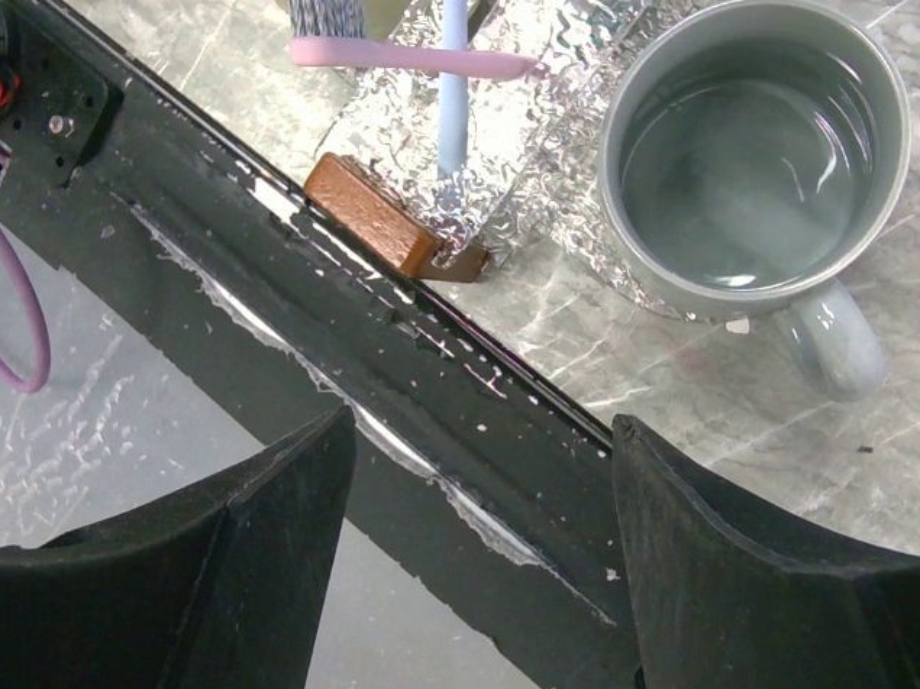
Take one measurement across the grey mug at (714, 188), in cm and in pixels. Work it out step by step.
Actual size ≈ 8.5 cm
Endpoints: (599, 176), (893, 208)
Size in the image = √((893 − 599)² + (208 − 176)²) = 296 px
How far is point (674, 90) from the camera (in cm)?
23.2
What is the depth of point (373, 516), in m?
0.327
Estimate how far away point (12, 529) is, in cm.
40.2
